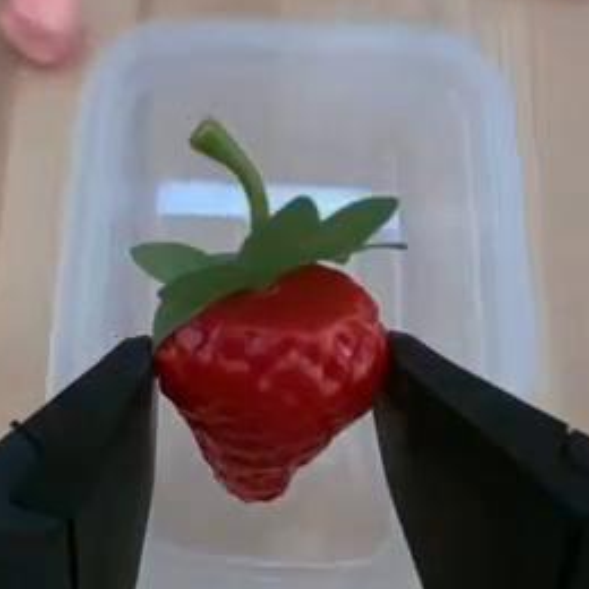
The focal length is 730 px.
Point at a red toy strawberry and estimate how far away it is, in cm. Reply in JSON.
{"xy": [268, 327], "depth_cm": 9.3}
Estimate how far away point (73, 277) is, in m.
0.19
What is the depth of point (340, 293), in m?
0.10
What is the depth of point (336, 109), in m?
0.26
